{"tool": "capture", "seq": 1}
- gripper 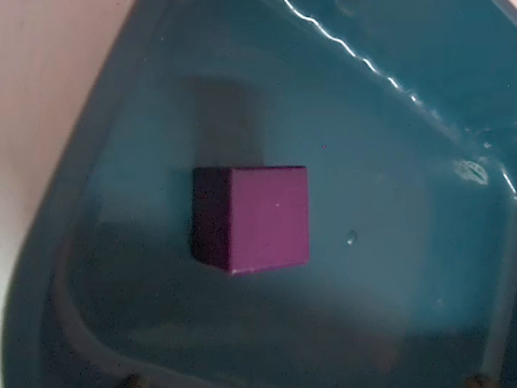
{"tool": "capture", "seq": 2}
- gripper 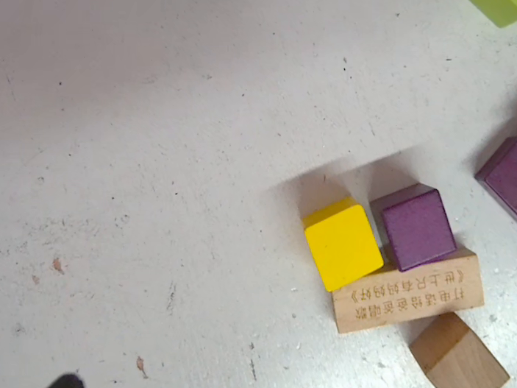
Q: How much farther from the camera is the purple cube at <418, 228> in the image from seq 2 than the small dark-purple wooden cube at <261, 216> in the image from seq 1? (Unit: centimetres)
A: 7.4 cm
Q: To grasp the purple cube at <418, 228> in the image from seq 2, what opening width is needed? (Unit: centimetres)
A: 3.0 cm
